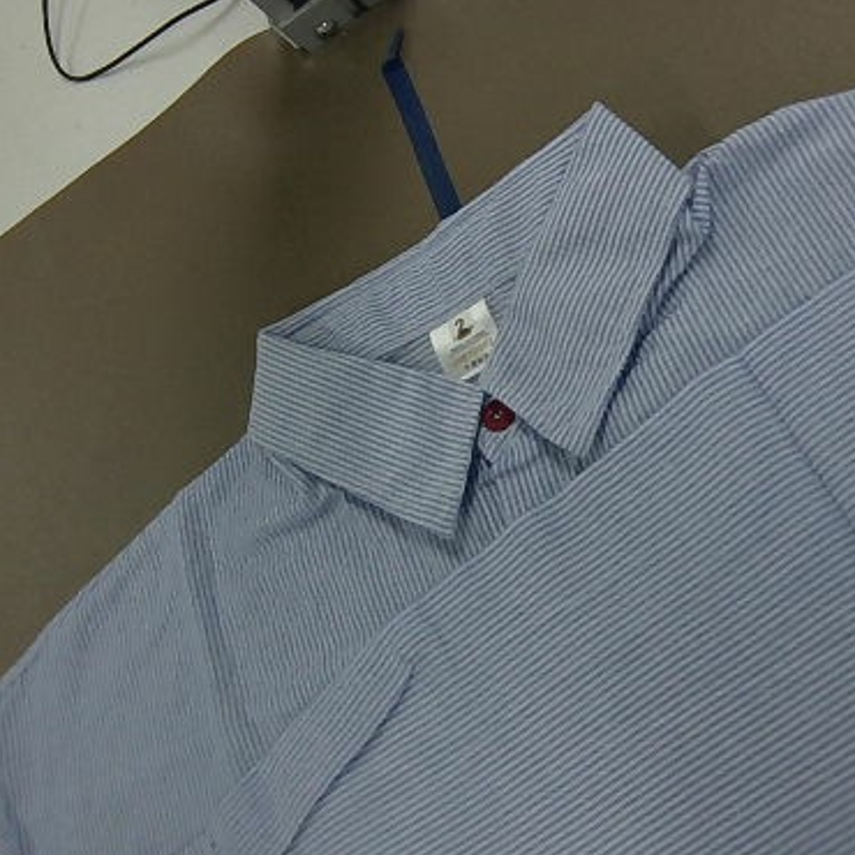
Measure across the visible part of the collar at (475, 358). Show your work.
Real size ≈ 17.4 cm
Edges: (309, 471), (706, 203)
Apparent size = √((706 − 309)² + (471 − 203)²) = 479 px
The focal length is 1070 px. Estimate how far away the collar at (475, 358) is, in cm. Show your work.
Distance from the camera = focal length × real size ÷ apparent size = 1070 × 17.4 ÷ 479 = 38.9 cm
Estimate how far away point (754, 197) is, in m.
0.36
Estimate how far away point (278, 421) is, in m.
0.41
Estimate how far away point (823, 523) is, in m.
0.32
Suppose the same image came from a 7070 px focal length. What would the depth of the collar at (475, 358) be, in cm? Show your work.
Distance from the camera = focal length × real size ÷ apparent size = 7070 × 17.4 ÷ 479 = 256.8 cm
